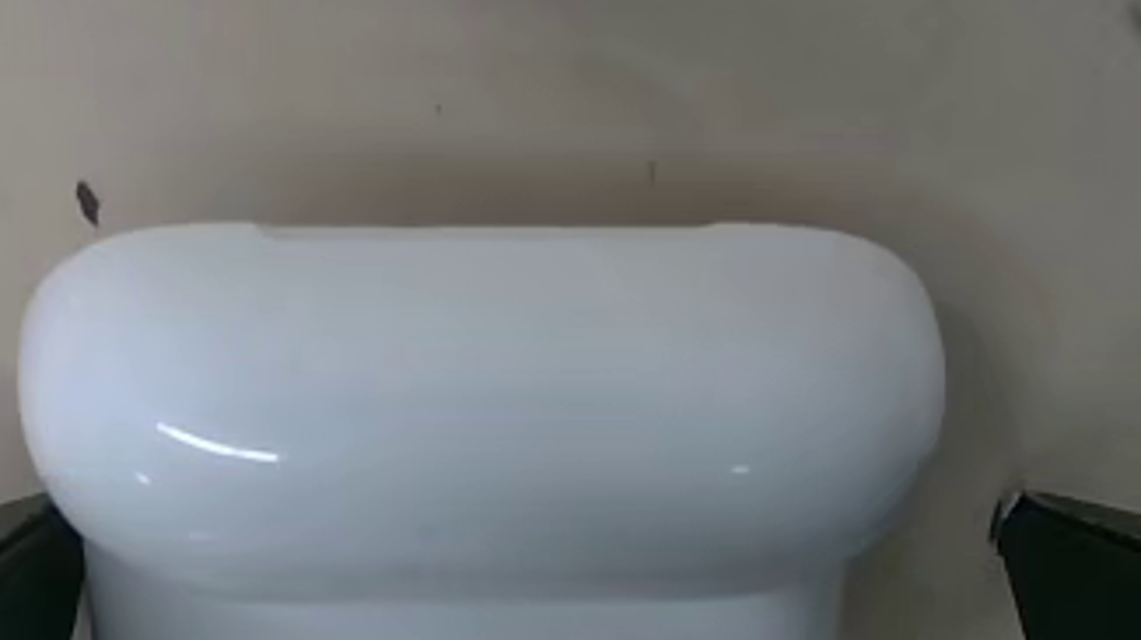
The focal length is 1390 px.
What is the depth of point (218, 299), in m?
0.076
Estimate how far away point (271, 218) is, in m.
0.093
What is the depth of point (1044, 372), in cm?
9.5
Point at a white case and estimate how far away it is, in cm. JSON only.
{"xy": [481, 540], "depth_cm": 7.5}
